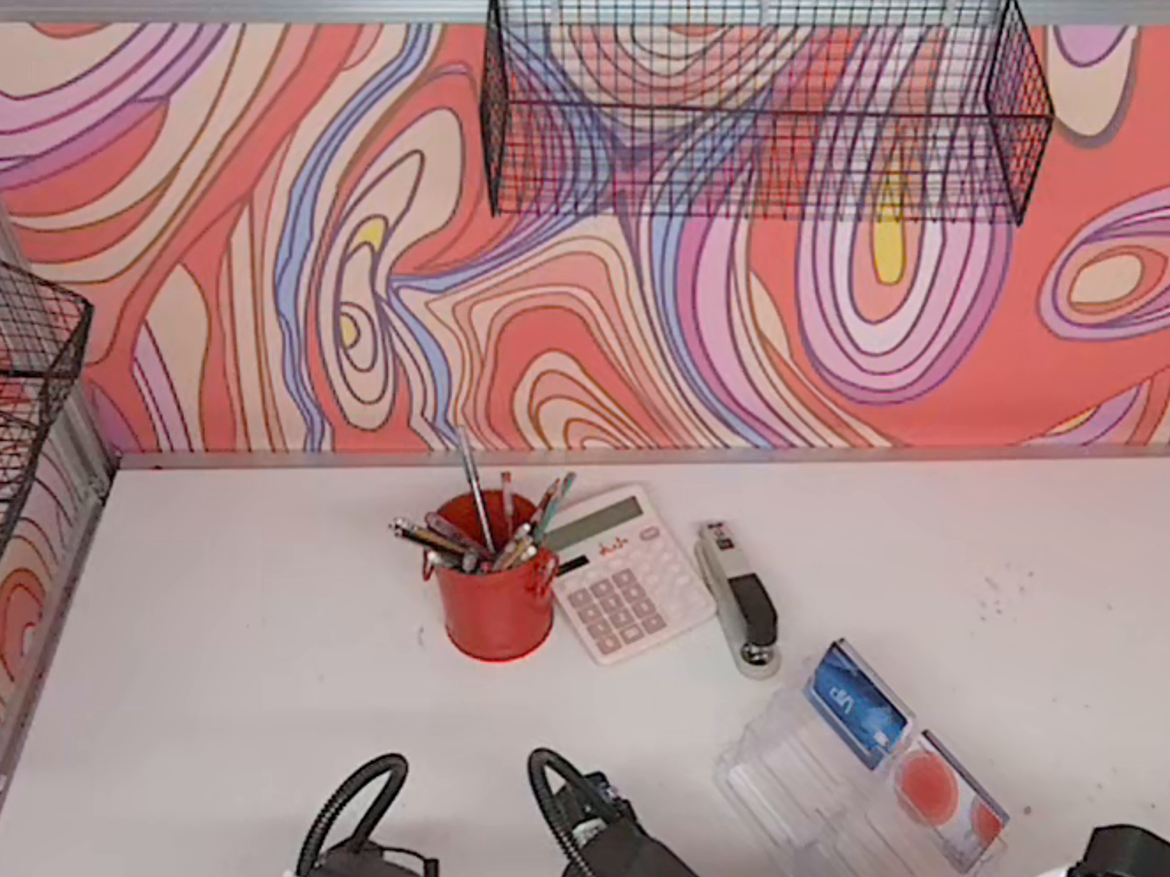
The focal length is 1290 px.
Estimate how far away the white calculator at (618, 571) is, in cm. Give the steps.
Edges: (554, 603), (682, 539)
Physical span ≈ 12.8 cm
Apparent span = sqrt((682 - 554)^2 + (603 - 539)^2) = 143 px
Depth = focal length * physical span / apparent span = 1290 * 12.8 / 143 = 115.5 cm
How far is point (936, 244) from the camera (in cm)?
112.3
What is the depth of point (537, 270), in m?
1.125
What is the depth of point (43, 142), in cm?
102.1
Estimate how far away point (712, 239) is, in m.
1.113
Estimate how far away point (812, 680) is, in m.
0.973
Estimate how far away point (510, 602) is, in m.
1.079
